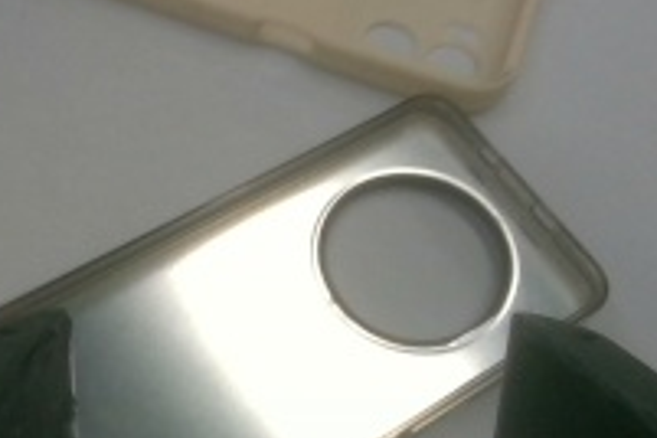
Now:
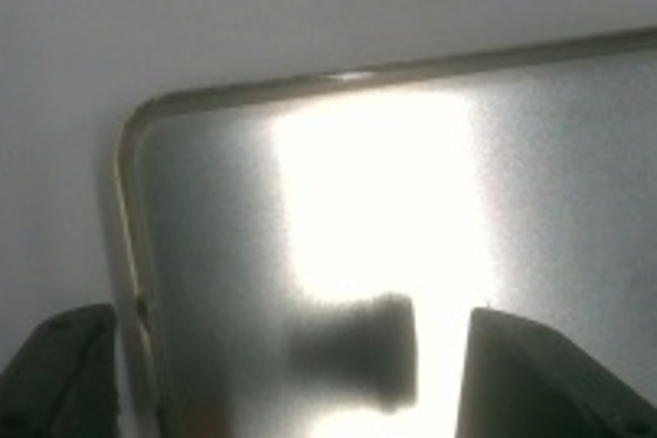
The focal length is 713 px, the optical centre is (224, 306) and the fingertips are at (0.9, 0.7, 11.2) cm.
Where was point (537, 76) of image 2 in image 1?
[162, 252]
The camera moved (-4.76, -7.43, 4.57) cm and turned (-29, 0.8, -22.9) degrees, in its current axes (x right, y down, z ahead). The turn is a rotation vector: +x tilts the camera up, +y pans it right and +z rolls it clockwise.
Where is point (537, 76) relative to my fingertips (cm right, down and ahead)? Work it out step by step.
Same point in image 1: (162, 252)
Lens distortion: small
Corrected for the turn = (162, 252) rotated by (29, -0.8, 22.9) degrees = (252, -181)
Parallax in x = 252 − 537 = -285 px
Pixels from centre = 252 − 224 = 28 px
Depth = (focal length × move right − pixels from centre × move ahead) / parallax = (713 × (-4.76) − 28 × 4.57) / (-285) = (-3393.88 − 127.96) / (-285) = -3521.84 / (-285) = 12.4 cm
Right of the camera = (x − centre x) × depth / focal length = (537 − 224) × 12.4 / 713 = 5.4 cm
Down from the camera = (y − centre y) × depth / focal length = (76 − 306) × 12.4 / 713 = -4.0 cm
From the fingertips = (right, down, depth) − fingertips = (5.4, -4.0, 12.4) − (0.9, 0.7, 11.2) = (4.5, -4.7, 1.2) cm
Would the fingertips close on that exact spot? no
